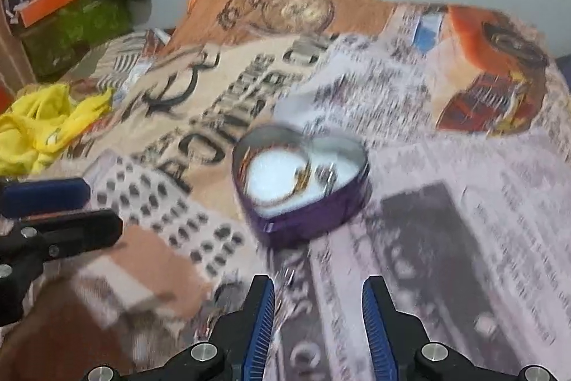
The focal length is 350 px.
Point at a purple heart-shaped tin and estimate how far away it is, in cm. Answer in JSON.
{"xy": [291, 227], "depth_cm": 21.8}
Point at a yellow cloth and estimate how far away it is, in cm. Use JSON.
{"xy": [31, 133], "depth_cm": 46.3}
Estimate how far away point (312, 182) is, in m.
0.24
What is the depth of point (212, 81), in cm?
34.9
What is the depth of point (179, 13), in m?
1.44
